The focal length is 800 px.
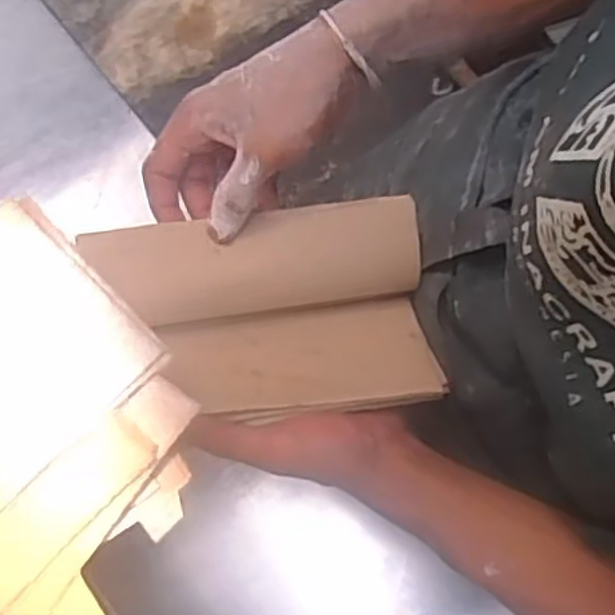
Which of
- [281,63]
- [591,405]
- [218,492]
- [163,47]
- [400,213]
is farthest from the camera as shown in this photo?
[163,47]

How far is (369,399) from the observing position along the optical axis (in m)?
0.432

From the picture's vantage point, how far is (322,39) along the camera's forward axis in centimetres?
40.0

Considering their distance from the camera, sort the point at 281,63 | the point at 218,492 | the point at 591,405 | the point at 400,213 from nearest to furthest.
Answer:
the point at 591,405
the point at 281,63
the point at 400,213
the point at 218,492

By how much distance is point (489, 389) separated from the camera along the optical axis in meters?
0.436

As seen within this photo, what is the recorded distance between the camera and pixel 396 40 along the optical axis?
410mm

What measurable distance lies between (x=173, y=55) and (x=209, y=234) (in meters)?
1.031

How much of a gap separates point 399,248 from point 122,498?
0.232 meters

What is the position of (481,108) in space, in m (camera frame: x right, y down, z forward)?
(0.101, -0.115, 0.469)

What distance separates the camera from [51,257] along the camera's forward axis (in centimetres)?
29.8

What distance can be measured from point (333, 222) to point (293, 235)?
0.024 meters

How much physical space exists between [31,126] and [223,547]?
13.57 inches

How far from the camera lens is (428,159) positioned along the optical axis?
1.724ft

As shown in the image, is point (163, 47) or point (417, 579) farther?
point (163, 47)

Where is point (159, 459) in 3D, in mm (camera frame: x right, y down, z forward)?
(-54, 56, 289)

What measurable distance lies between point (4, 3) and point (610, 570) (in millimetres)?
563

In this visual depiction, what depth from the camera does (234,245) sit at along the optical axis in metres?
0.441

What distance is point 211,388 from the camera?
430mm

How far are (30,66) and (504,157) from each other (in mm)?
376

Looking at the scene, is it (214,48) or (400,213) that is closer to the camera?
(400,213)

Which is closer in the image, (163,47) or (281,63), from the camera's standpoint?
(281,63)

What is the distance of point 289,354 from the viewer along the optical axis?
0.452 m

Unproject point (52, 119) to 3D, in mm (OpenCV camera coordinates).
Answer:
(-195, -144, 603)
